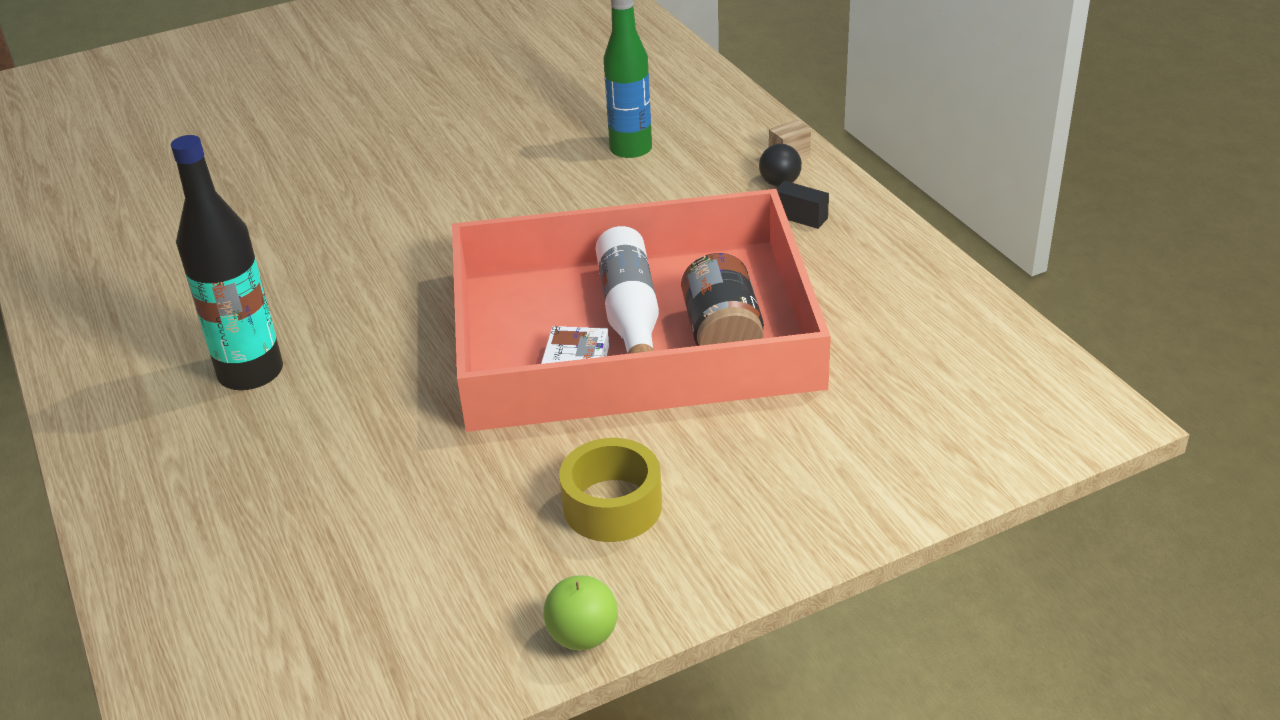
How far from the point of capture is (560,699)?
126.4cm

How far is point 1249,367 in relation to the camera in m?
2.90

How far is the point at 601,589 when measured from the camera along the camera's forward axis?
1286 mm

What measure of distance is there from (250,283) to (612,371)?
40.8cm

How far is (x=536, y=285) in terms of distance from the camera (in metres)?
1.75

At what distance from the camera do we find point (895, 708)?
90.09 inches

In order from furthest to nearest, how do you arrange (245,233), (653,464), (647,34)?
(647,34) > (245,233) > (653,464)

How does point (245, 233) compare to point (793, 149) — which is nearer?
point (245, 233)

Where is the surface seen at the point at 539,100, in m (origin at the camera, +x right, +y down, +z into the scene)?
(-0.149, -0.386, 2.120)

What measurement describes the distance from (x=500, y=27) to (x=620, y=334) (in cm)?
88.8

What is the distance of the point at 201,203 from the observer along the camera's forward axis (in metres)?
1.49

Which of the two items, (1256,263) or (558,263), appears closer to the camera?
(558,263)

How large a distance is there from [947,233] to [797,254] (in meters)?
1.77

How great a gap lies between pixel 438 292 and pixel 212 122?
595mm

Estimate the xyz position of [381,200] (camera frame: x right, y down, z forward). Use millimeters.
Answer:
(-349, -215, 1924)

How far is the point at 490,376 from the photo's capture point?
150.5 centimetres

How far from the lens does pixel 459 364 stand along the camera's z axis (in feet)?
4.99
